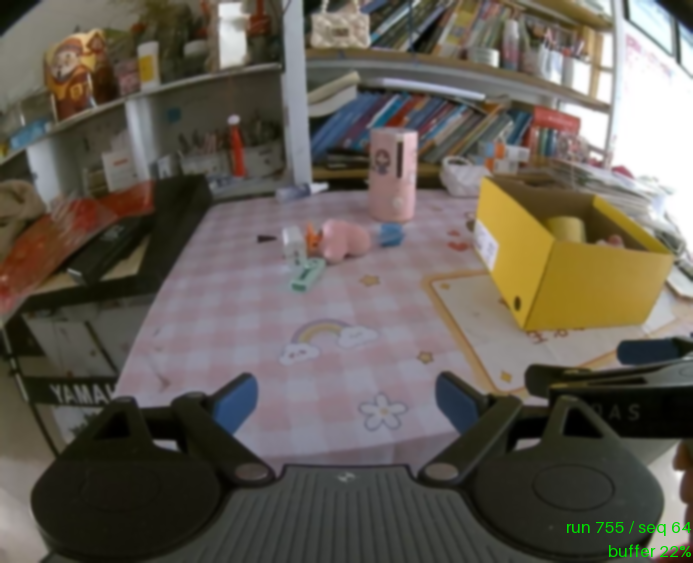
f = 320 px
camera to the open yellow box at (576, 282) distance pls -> 29.3 centimetres.
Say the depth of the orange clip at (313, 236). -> 44.4 centimetres.
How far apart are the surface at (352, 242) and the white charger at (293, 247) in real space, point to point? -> 8.4 centimetres.
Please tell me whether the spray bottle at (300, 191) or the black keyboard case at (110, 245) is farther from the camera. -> The spray bottle.
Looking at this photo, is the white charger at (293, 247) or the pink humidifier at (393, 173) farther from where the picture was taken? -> The pink humidifier.
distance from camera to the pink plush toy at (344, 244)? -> 45.1 centimetres.
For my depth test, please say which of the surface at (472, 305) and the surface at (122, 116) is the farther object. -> The surface at (122, 116).
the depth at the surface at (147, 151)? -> 68.2 centimetres.
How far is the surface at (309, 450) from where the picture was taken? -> 23.7 centimetres.
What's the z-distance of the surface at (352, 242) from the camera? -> 45.5 centimetres.
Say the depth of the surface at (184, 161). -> 76.4 centimetres.
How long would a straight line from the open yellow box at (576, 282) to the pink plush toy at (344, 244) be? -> 30.7 centimetres.
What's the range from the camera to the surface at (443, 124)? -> 72.8 centimetres.
